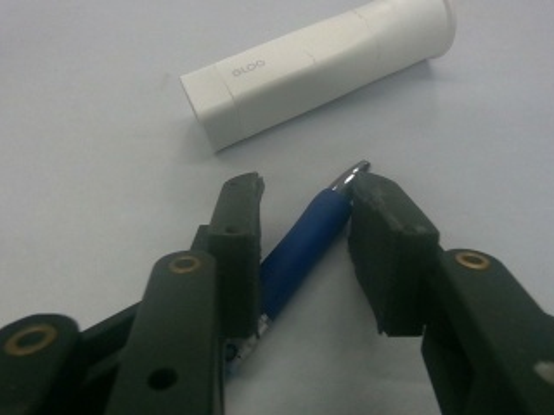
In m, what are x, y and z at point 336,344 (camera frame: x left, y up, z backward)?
(-0.015, -0.035, -0.096)

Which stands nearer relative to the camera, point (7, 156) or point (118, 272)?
point (118, 272)

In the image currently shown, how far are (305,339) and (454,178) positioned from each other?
0.219 feet

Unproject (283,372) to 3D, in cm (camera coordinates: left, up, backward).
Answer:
(-0.1, -4.1, -9.3)

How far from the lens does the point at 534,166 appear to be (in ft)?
0.381

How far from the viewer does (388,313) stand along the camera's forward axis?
0.074 meters

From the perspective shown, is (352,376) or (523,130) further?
(523,130)

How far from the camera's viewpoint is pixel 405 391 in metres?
0.090

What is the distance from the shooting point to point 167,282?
2.53 inches

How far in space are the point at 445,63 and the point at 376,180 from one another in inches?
2.99

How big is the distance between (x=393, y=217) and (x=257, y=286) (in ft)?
0.099

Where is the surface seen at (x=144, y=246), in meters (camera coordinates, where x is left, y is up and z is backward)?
(0.039, -0.011, -0.111)

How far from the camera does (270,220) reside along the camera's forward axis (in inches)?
4.42

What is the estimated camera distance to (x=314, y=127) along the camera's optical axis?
5.01 inches

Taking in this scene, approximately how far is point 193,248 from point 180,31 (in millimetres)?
107

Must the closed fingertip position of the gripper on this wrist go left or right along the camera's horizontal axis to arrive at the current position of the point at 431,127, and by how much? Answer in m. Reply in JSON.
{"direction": "right", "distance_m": 0.042}

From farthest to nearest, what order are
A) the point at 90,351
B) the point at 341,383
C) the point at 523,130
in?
1. the point at 523,130
2. the point at 341,383
3. the point at 90,351

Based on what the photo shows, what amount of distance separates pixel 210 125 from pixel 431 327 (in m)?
0.080

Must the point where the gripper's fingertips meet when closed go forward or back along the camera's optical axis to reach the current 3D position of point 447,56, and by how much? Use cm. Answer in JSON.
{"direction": "forward", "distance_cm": 2.7}

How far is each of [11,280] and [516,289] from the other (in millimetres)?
125

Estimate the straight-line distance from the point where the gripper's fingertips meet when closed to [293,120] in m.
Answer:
0.040

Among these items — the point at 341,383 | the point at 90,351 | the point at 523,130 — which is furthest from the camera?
the point at 523,130

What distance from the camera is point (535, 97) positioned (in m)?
0.128

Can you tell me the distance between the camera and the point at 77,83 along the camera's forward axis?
0.142m

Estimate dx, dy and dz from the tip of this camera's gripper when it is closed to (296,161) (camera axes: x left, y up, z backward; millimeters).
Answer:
(3, 21, -9)

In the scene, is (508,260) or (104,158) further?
(104,158)

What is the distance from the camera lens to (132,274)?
4.22 inches
